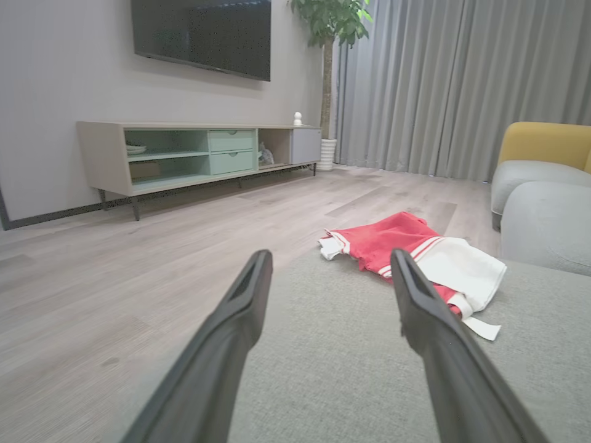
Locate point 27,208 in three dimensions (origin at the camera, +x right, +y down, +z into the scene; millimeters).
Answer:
(-1345, -63, 1620)

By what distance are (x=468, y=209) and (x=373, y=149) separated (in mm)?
1949

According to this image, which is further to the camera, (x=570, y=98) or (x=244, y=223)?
(x=570, y=98)

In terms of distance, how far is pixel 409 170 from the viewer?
143.62 inches

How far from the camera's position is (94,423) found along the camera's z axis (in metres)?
0.593

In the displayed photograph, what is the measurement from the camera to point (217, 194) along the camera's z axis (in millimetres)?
2327

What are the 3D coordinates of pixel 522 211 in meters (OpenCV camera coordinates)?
(0.810, -0.039, 0.985)

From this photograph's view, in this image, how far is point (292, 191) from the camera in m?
2.485

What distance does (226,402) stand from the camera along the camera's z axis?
2.59 inches

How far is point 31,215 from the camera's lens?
1.637 m

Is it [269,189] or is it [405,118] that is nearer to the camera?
[269,189]

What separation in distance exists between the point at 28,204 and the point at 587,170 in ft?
11.593

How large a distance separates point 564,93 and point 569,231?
3.122 metres

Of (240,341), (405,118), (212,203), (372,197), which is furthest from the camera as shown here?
(405,118)

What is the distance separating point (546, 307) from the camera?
304mm

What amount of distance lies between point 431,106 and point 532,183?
8.013ft

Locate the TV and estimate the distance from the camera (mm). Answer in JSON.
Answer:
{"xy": [199, 37], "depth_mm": 2105}

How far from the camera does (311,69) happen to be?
3.363m
